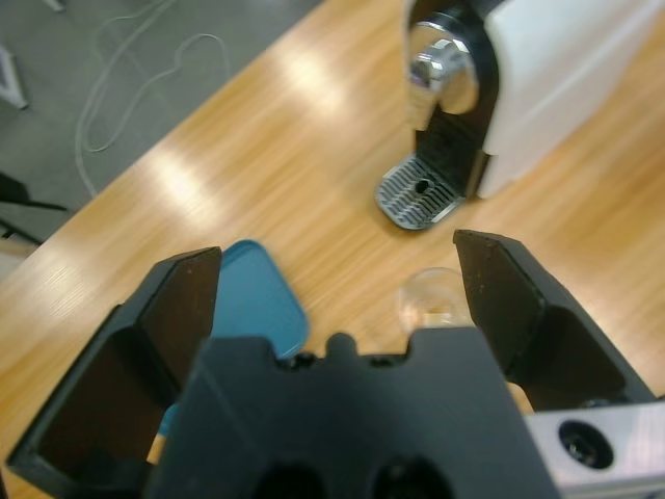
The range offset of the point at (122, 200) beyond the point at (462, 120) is 25 cm.
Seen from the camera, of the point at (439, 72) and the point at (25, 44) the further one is the point at (25, 44).
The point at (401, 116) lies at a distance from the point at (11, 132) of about 278 cm.
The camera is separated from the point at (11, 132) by 193 cm.
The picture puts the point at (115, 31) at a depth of 191 cm.
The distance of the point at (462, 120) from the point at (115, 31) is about 265 cm.
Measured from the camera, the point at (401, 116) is 41 cm away.
